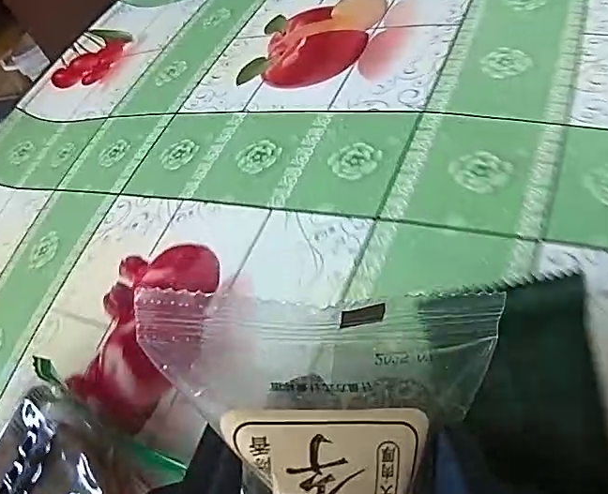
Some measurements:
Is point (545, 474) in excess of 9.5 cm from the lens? yes
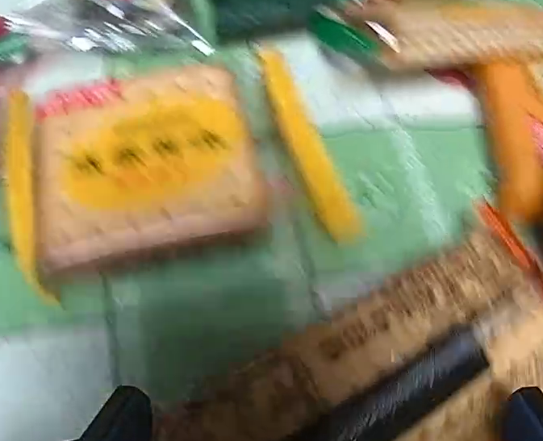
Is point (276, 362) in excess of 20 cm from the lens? no
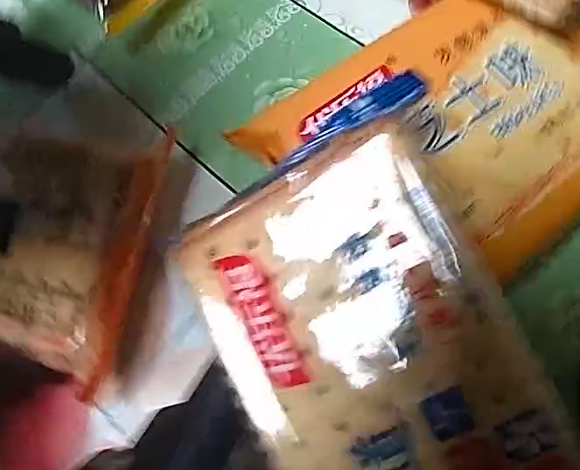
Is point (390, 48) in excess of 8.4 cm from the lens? yes
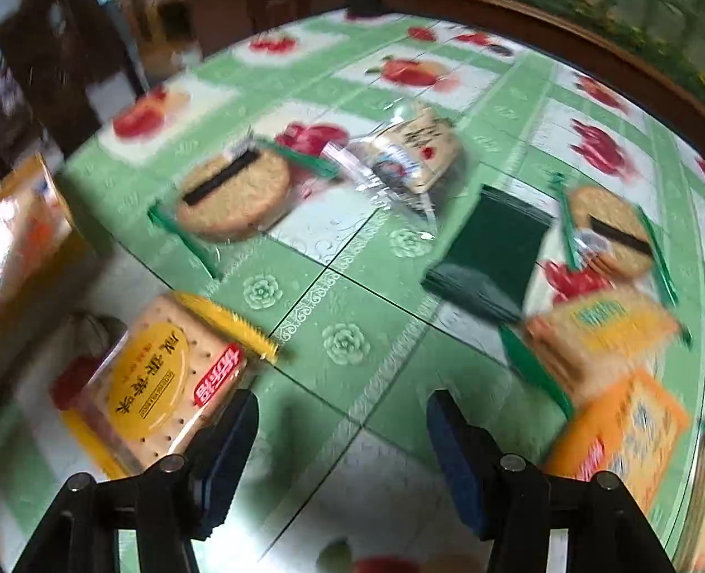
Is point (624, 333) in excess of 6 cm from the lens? yes
